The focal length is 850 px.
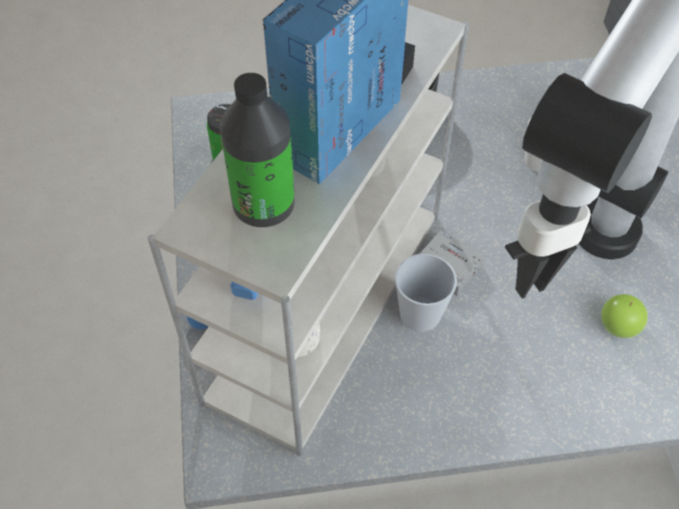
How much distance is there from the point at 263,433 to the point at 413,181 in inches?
17.06

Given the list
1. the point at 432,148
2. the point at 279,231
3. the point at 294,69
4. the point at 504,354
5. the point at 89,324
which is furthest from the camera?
the point at 89,324

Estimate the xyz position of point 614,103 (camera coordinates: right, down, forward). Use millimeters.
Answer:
(247, -135, 764)

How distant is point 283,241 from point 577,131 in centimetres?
32.1

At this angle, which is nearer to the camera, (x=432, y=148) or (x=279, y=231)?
(x=279, y=231)

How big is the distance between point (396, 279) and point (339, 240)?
0.209 m

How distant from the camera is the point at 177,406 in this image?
6.723 ft

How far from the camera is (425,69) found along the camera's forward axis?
104.9 centimetres

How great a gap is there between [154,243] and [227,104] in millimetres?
588

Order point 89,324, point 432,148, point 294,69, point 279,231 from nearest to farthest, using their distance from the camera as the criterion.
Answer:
point 294,69 → point 279,231 → point 432,148 → point 89,324

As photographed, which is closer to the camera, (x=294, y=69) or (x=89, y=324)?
(x=294, y=69)

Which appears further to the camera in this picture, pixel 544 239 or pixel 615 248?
pixel 615 248

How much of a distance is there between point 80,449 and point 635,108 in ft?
5.279

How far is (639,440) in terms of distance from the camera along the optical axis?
3.987ft

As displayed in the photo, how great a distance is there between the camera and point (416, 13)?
3.639ft

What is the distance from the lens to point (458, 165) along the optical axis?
1.505 m

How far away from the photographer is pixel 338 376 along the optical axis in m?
1.256

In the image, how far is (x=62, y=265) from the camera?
228.1 cm

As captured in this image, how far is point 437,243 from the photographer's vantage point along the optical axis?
54.16 inches

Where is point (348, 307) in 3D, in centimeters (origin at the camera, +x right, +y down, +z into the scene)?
(1.2, 7.3, 116.7)

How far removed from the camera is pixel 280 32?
799mm

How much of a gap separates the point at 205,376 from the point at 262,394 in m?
0.199

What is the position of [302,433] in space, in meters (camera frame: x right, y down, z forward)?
(-0.052, 0.254, 1.205)
